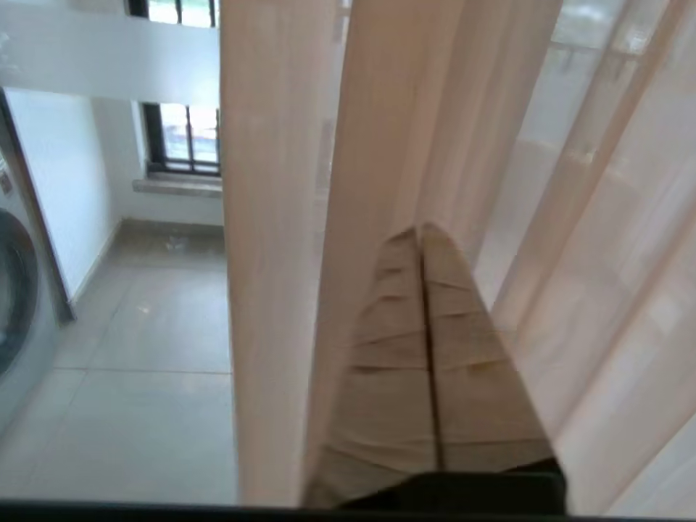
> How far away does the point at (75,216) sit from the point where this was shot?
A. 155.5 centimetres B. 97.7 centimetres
A.
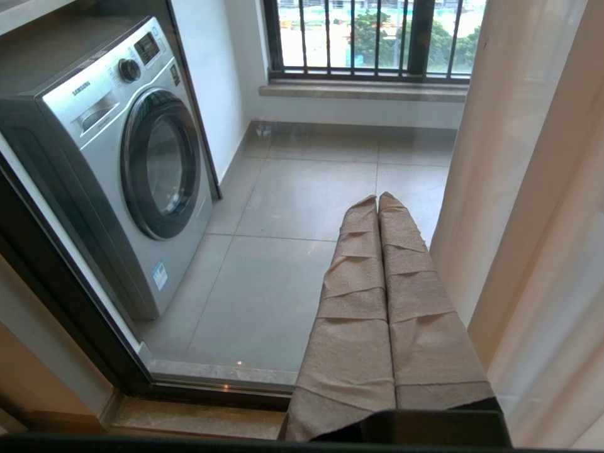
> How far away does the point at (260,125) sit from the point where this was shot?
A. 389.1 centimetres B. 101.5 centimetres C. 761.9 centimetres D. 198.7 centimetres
D.
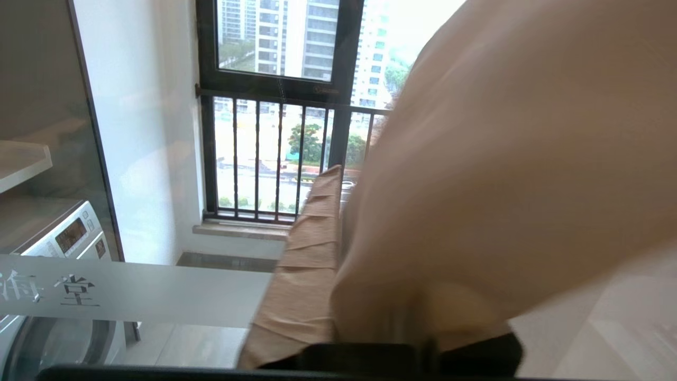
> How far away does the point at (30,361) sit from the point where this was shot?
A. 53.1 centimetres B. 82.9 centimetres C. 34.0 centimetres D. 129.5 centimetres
B.
